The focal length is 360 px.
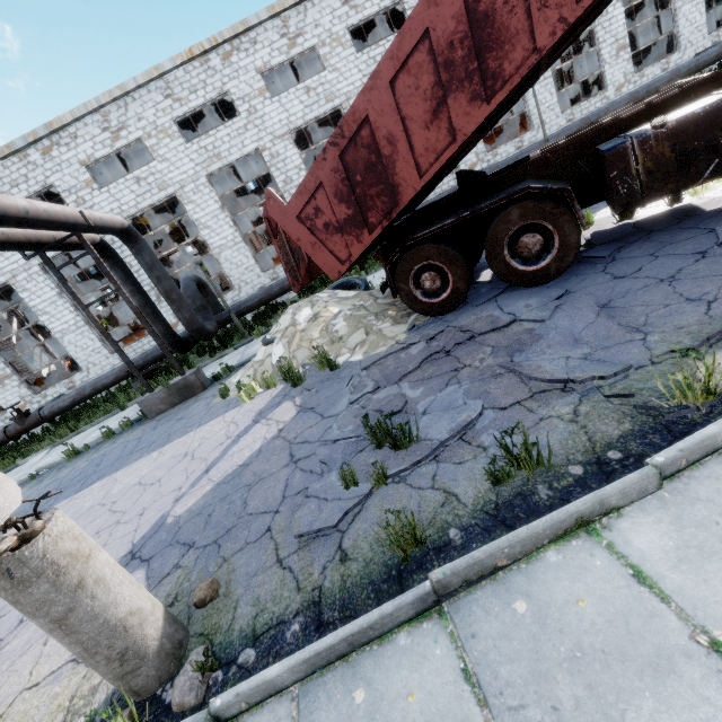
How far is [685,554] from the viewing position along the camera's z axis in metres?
1.83

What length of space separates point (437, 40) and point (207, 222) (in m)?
16.3

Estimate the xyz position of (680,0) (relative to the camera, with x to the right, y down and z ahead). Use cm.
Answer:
(1649, -1858, 1861)

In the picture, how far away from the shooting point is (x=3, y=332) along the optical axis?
31.1 meters

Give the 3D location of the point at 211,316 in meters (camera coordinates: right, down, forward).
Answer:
(-5.85, -1.74, 14.12)

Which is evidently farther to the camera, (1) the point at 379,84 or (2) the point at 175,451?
(2) the point at 175,451

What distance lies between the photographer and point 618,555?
6.44 feet

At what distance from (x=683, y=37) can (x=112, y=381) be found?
3313 cm

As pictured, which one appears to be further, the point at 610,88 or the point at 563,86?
the point at 563,86

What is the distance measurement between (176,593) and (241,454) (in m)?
2.12

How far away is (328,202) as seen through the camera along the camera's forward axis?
5840 mm

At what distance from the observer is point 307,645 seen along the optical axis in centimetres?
233

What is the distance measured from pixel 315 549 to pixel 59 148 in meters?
21.4

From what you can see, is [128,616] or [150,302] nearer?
[128,616]

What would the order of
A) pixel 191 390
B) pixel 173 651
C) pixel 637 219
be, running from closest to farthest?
pixel 173 651 → pixel 637 219 → pixel 191 390

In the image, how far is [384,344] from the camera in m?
6.36

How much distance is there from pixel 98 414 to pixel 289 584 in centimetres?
1445

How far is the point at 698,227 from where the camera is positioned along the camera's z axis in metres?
4.83

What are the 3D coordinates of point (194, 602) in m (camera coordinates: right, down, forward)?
(-1.38, 2.01, 2.99)

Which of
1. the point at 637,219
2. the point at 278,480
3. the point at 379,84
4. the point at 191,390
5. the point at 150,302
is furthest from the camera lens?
the point at 150,302

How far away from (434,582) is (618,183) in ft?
16.0

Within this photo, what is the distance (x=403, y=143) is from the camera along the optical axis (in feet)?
16.4

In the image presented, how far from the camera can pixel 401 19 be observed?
23.2 m
